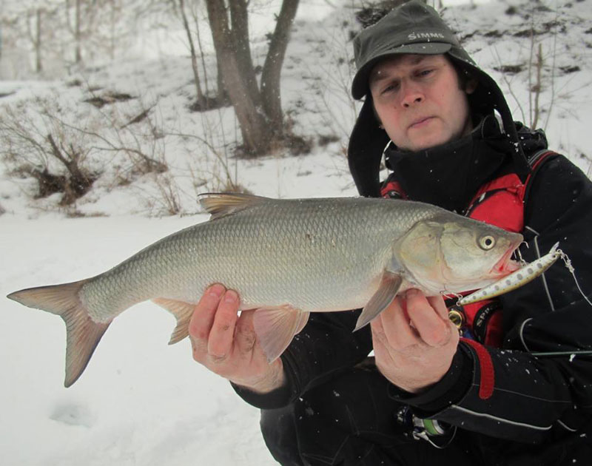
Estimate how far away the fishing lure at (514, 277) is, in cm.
52.4
